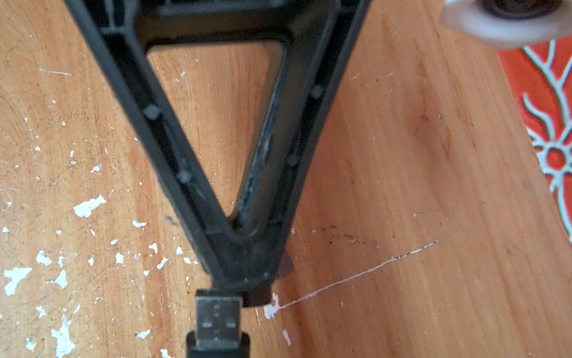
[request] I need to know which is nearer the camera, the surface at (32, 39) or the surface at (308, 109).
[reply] surface at (308, 109)
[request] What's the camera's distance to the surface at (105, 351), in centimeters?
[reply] 18.1
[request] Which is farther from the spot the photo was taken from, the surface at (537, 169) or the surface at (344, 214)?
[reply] surface at (537, 169)
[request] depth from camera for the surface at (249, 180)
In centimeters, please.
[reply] 8.9
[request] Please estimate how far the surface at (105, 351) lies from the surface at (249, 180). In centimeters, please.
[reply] 16.5
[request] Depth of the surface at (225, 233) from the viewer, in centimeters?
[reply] 8.3
